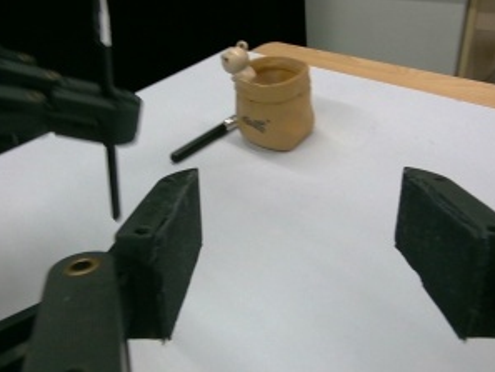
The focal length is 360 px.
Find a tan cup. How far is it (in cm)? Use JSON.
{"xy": [274, 97], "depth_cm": 34.0}
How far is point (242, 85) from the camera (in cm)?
35.4
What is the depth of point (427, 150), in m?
0.347
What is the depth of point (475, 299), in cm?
7.1
